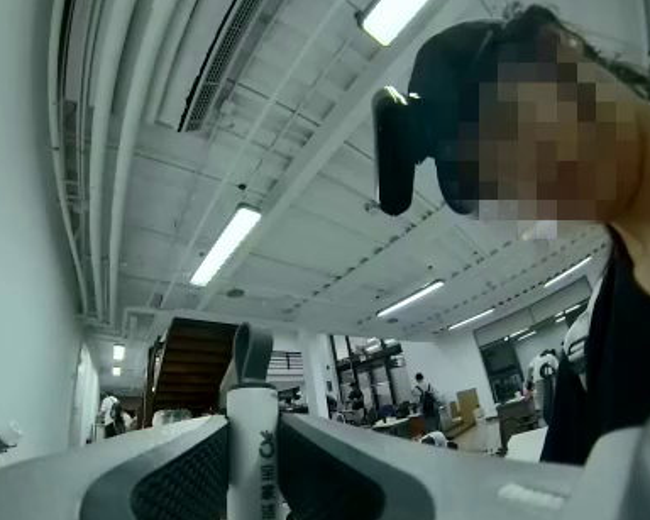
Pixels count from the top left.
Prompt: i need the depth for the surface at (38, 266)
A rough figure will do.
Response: 1.07 m.

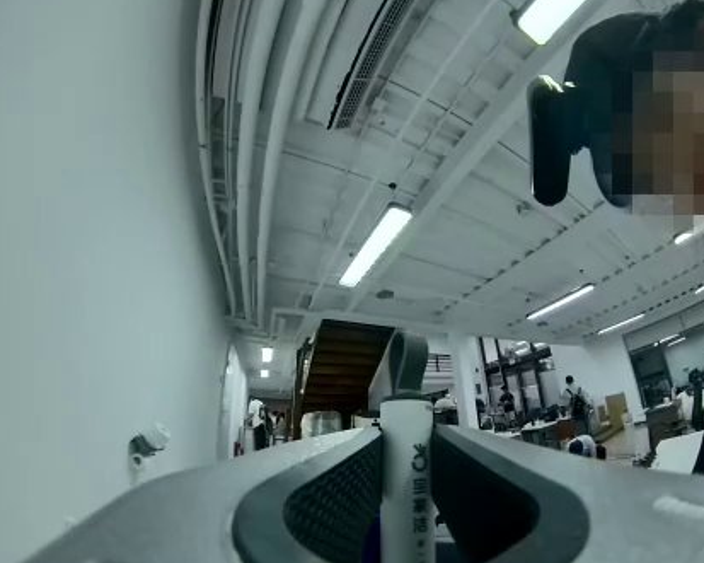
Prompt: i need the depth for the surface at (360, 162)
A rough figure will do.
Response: 1.87 m.

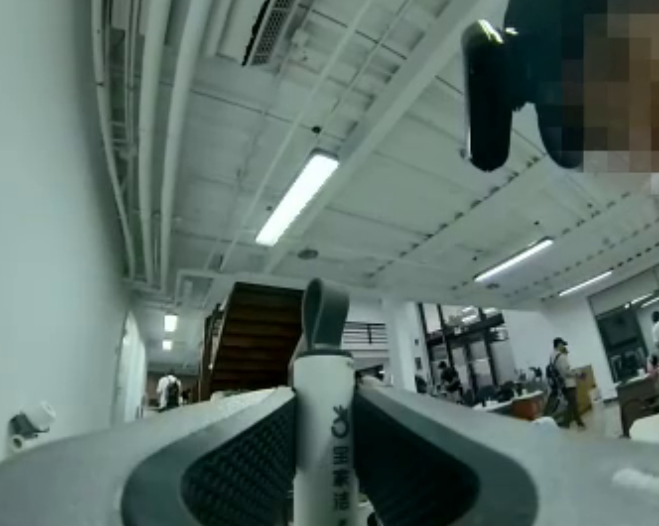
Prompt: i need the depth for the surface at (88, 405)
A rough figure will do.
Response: 2.06 m.

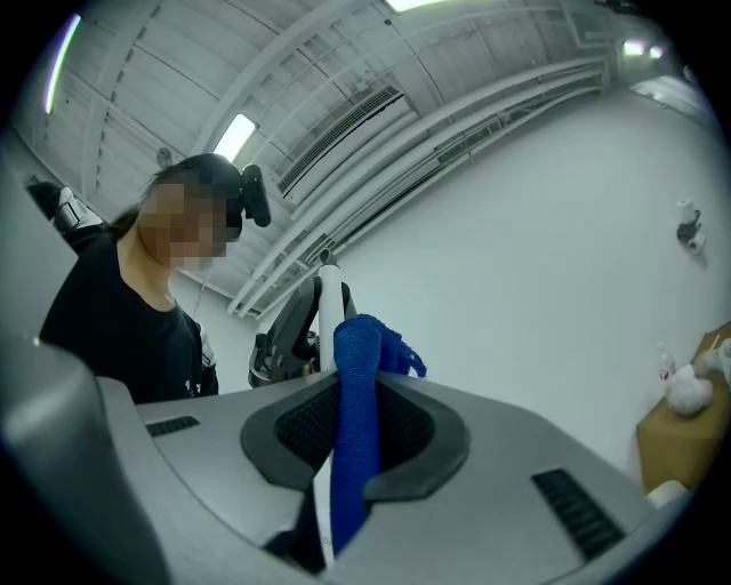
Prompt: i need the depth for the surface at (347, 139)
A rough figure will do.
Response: 1.10 m.

